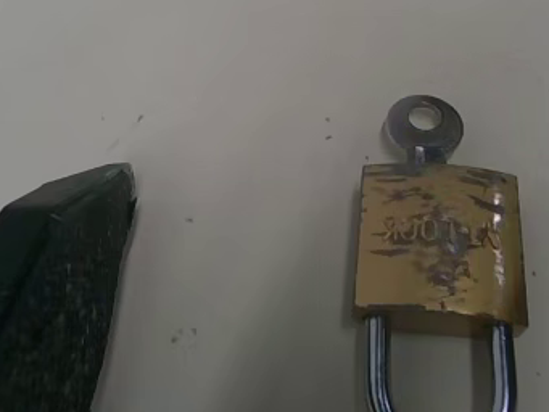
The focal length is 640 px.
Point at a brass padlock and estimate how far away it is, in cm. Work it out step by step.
Location: (440, 267)
Edge pixels: (356, 288), (523, 276)
Span in pixels = √((523 - 356)² + (288 - 276)²) = 167 px
Real span ≈ 2.3 cm
Distance from the camera = focal length × real span / span in pixels = 640 × 2.3 / 167 = 8.8 cm
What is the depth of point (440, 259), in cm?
8.8
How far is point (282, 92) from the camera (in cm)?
11.6
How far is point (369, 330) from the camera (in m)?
0.089
